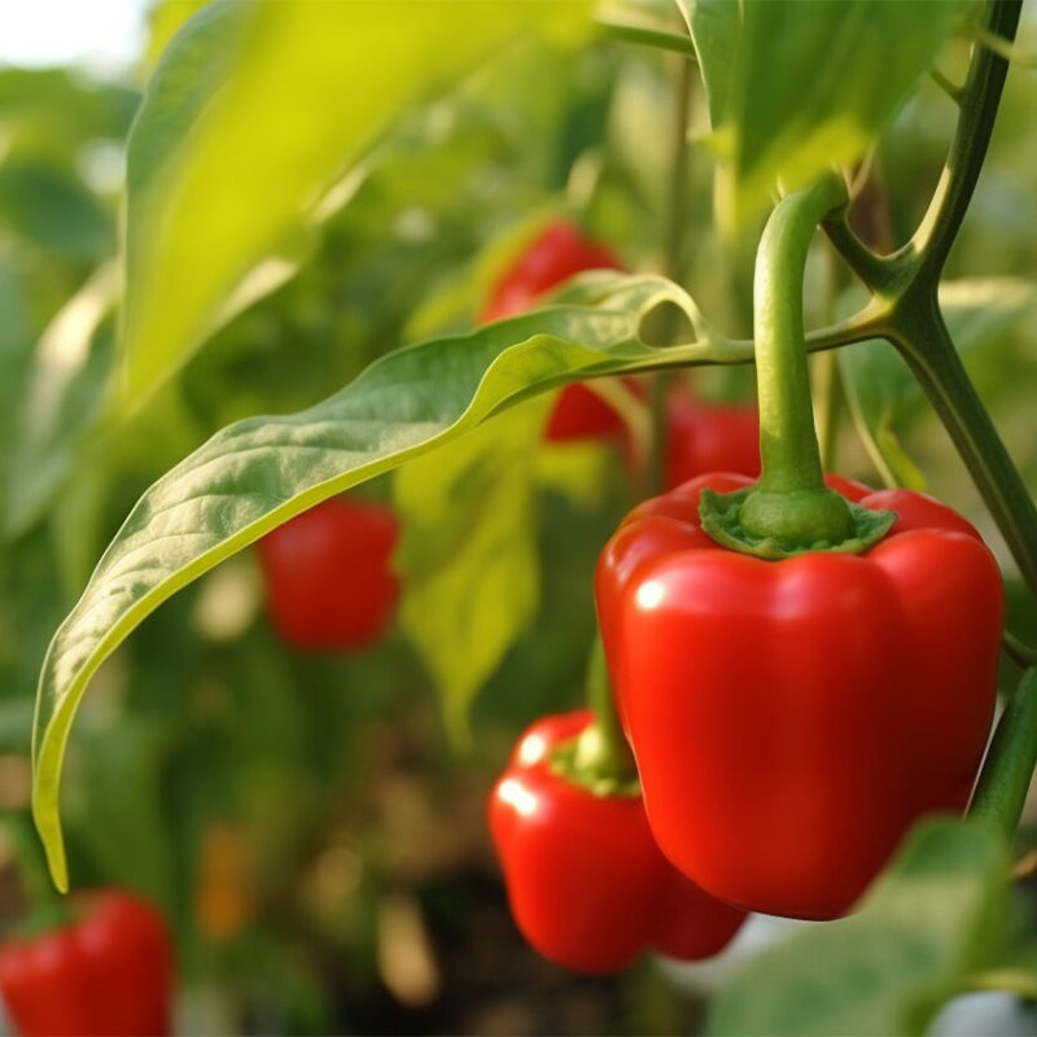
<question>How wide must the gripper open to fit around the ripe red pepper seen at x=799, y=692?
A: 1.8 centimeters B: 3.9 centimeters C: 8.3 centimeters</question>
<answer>C: 8.3 centimeters</answer>
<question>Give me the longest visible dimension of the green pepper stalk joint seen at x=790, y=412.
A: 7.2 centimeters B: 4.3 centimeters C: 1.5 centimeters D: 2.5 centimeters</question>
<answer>A: 7.2 centimeters</answer>
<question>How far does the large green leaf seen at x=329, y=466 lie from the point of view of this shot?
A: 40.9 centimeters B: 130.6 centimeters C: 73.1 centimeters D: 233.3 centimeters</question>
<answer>A: 40.9 centimeters</answer>
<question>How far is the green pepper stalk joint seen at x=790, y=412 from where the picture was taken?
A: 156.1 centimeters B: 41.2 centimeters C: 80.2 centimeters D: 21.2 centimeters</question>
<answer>B: 41.2 centimeters</answer>
